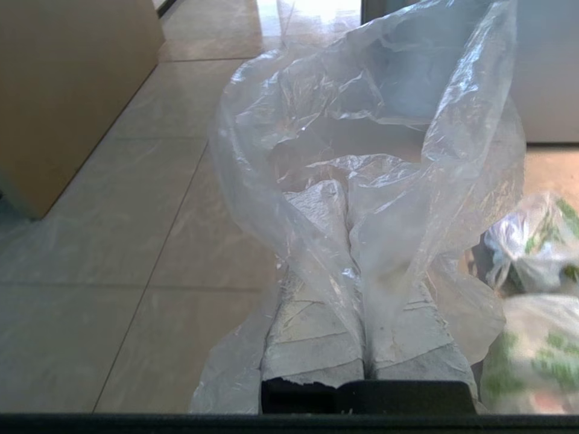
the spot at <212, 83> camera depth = 65.3 in
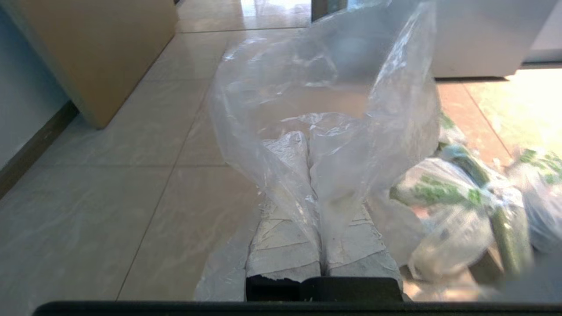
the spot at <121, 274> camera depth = 31.2 in
